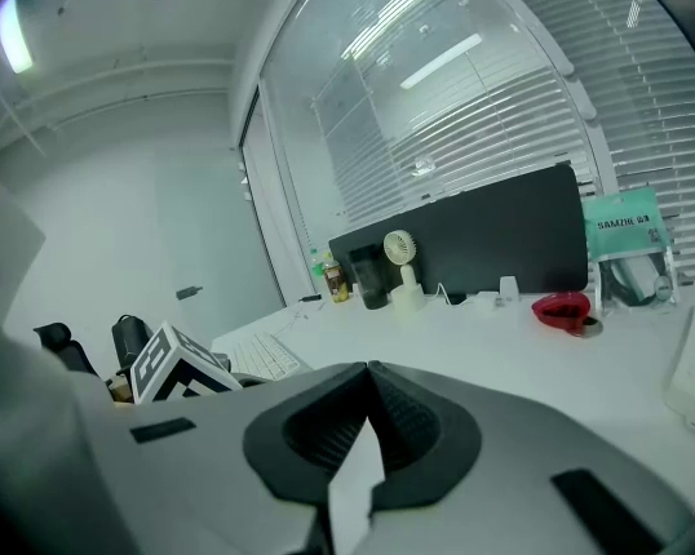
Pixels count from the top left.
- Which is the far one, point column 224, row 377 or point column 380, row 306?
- Point column 380, row 306
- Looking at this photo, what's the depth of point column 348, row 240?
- 0.710 m
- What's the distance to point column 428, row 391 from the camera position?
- 0.070 m
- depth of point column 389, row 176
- 0.575 m
